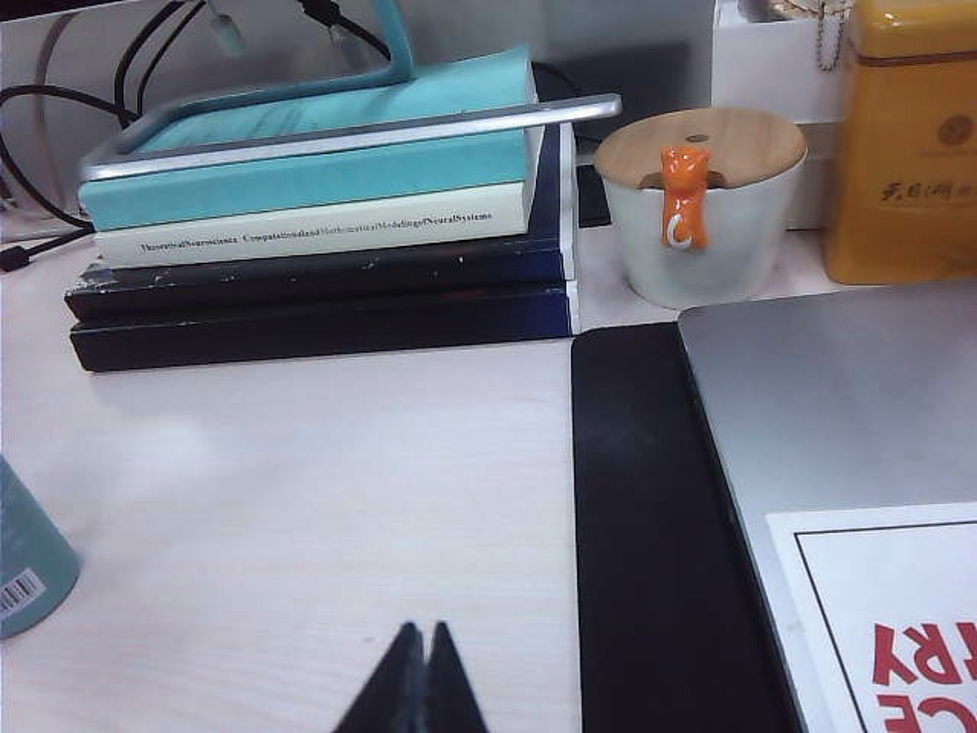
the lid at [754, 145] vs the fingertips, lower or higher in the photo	Higher.
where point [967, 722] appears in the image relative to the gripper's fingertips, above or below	Below.
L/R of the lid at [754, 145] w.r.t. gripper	Right.
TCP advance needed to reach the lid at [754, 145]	0.29 metres.
